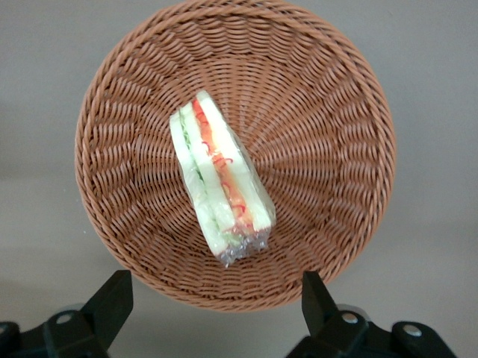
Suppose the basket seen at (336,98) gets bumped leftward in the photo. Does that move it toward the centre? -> yes
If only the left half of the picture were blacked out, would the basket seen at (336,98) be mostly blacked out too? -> no
